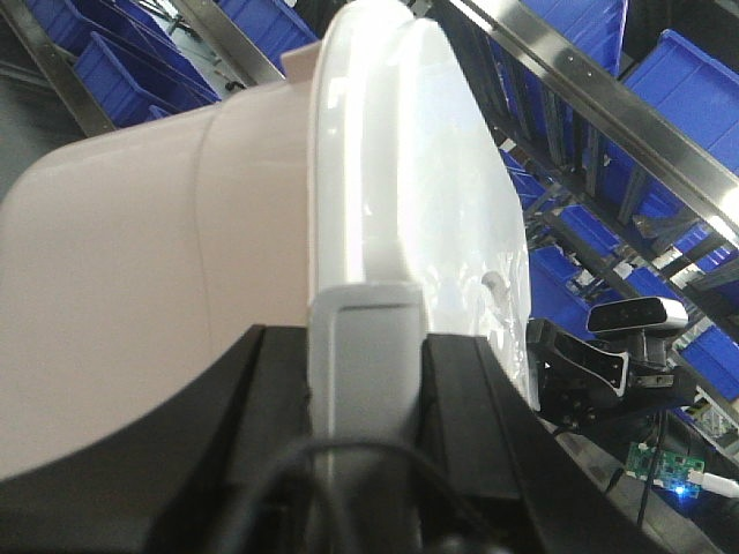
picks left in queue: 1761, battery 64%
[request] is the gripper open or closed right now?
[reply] Can't tell from this view.
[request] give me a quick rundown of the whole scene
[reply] A large, smooth pale pink and white object fills the left and middle of the view, with a grey and black piece in front of it at the bottom. Behind it are metal racks holding blue bins, tilted in the frame. On the right there's a black device on a mount, with a small green circuit board showing a lit blue LED below it.
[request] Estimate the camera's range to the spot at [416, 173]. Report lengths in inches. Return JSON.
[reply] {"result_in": 5.5}
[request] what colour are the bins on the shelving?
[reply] They're blue.
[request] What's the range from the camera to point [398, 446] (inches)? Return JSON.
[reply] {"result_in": 3.6}
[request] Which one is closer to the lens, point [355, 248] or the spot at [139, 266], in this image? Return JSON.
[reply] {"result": "point [355, 248]"}
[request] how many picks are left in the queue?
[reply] There are 1761 picks left.
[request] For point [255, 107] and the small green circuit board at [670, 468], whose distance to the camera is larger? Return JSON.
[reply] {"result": "small green circuit board at [670, 468]"}
